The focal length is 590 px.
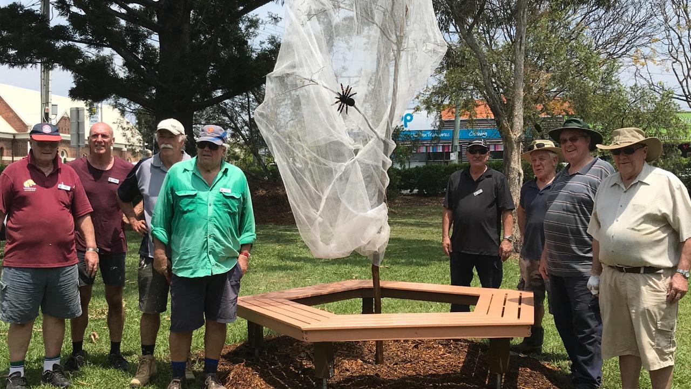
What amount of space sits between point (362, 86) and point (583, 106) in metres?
17.1

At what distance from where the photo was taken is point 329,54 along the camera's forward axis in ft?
13.1

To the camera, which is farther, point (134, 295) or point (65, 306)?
point (134, 295)

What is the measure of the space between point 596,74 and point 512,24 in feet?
10.9

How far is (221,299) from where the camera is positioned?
161 inches

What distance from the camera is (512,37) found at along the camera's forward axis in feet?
67.7

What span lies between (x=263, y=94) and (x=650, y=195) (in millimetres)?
17065

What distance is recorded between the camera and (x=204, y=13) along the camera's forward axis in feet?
52.0

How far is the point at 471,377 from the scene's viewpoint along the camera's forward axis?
450 cm

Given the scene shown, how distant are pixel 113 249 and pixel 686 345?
5240mm

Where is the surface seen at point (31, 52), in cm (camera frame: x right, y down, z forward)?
(-797, -360, 1505)

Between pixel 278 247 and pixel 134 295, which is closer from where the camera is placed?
pixel 134 295

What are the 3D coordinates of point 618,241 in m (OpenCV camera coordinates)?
(1.68, 0.29, 3.66)

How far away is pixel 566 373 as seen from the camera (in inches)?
187

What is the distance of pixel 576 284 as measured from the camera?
4.30 meters

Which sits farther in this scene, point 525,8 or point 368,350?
point 525,8

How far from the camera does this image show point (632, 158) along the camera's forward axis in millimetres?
3715

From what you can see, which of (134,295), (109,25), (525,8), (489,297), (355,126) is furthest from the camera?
(109,25)

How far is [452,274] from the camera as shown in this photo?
5.71 m

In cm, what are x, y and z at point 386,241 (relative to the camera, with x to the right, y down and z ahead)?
(30, 35, 435)

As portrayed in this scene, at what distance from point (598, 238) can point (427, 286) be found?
1.79 m

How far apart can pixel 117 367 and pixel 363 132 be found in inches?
109

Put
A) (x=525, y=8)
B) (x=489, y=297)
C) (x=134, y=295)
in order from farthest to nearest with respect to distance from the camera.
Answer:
(x=525, y=8) → (x=134, y=295) → (x=489, y=297)
